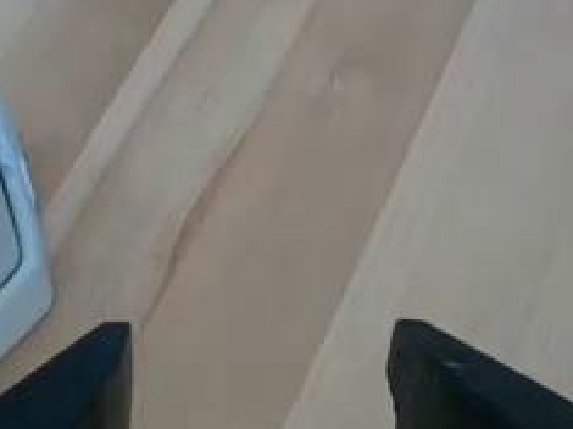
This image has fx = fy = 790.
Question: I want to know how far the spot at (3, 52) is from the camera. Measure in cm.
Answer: 26.6 cm.

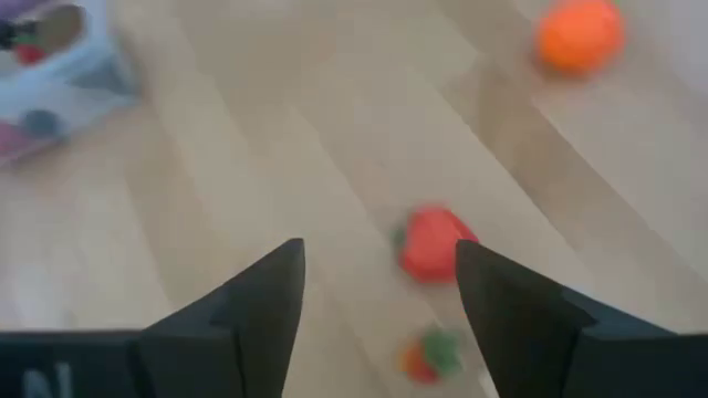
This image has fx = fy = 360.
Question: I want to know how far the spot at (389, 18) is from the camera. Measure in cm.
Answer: 30.5 cm.

